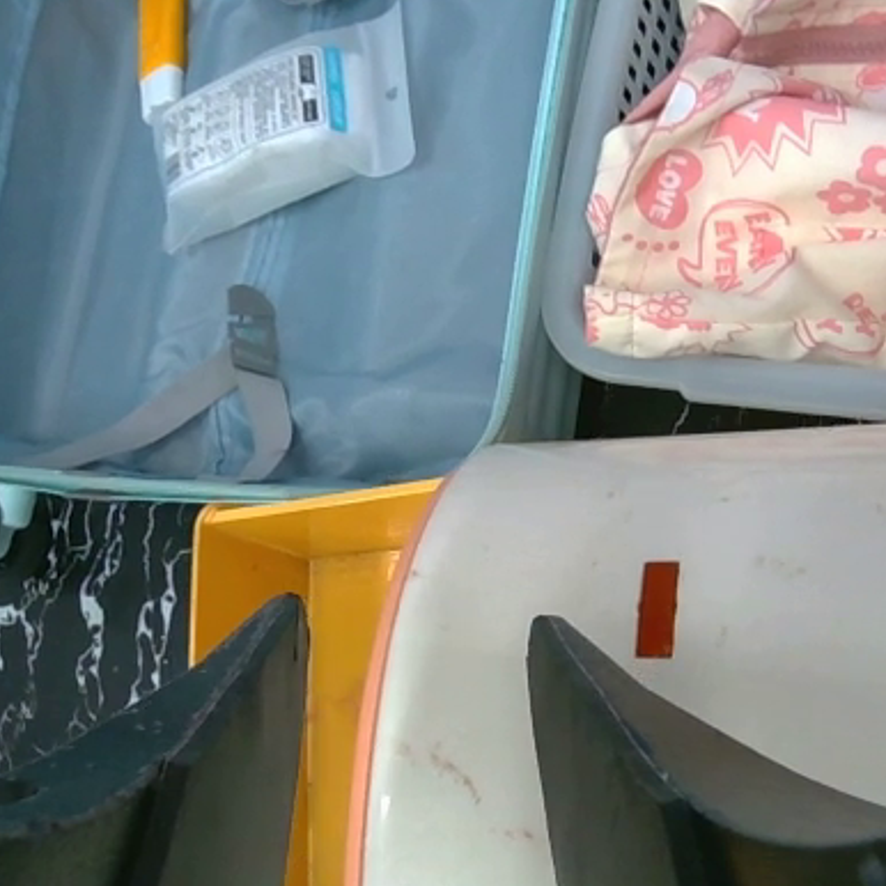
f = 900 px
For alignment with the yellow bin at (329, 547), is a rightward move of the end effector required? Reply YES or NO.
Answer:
NO
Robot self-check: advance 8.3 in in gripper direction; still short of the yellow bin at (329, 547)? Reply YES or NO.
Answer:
NO
